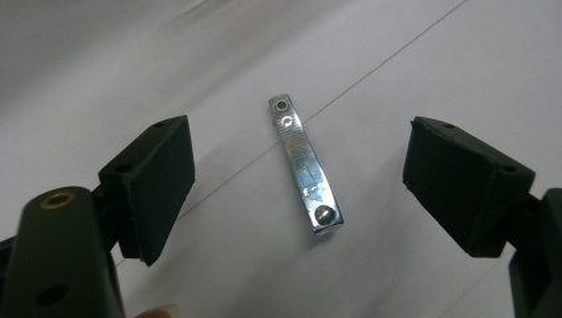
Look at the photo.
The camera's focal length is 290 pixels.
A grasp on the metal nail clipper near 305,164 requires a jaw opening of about 1.1 centimetres.
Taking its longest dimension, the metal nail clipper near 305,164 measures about 5.8 centimetres.
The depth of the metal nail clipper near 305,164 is 11.3 centimetres.
